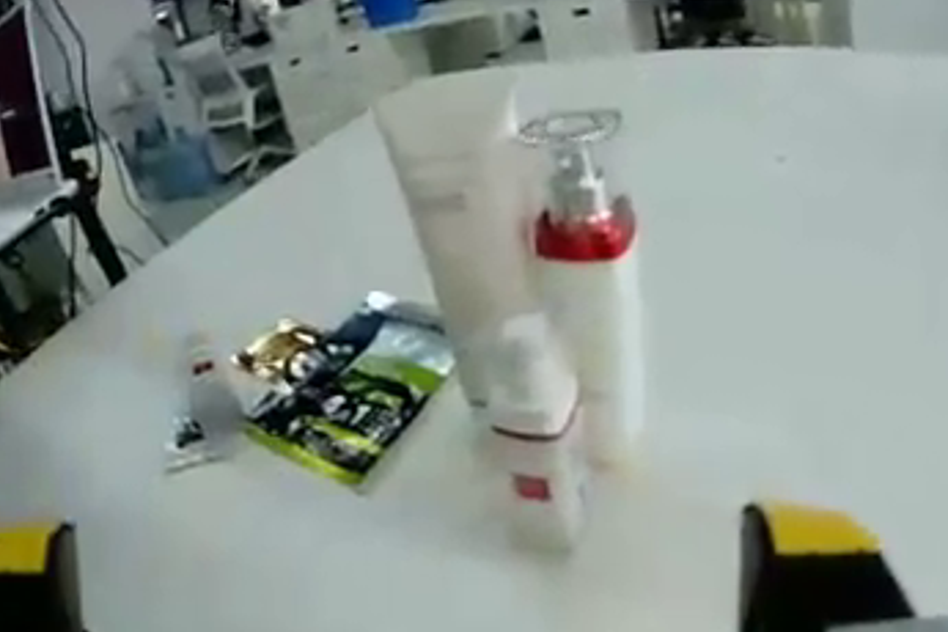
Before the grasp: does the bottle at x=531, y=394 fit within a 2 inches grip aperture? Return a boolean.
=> true
